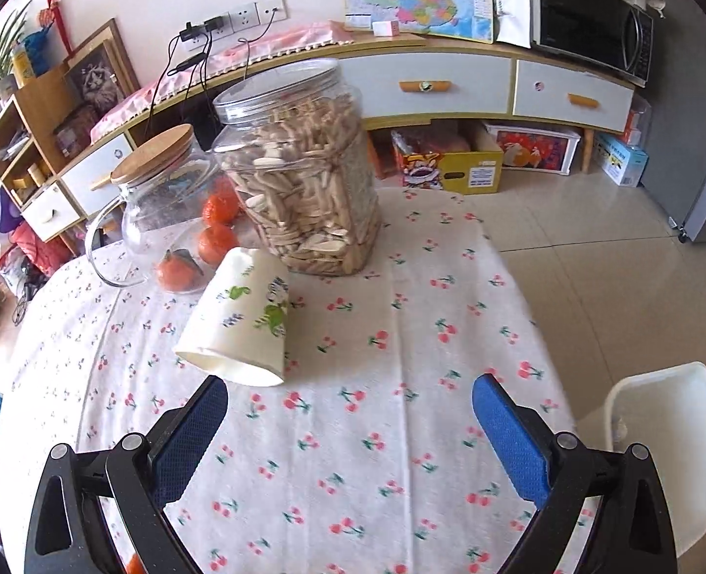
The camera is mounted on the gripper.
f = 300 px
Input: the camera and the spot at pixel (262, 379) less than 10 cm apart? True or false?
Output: false
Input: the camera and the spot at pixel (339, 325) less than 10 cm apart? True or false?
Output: false
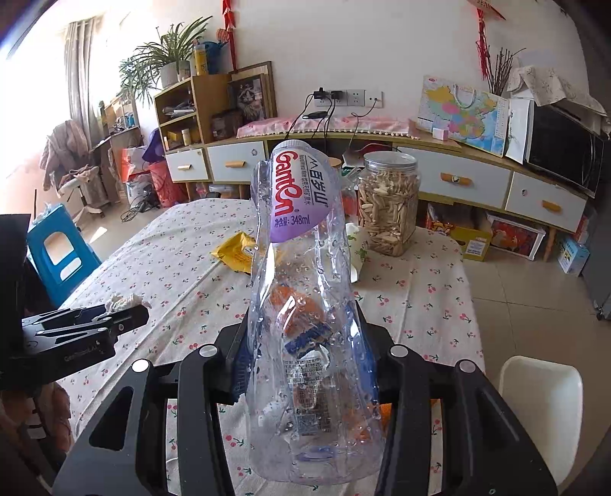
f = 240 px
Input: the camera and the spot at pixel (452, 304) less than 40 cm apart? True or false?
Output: true
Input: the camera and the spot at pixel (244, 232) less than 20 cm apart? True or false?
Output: false
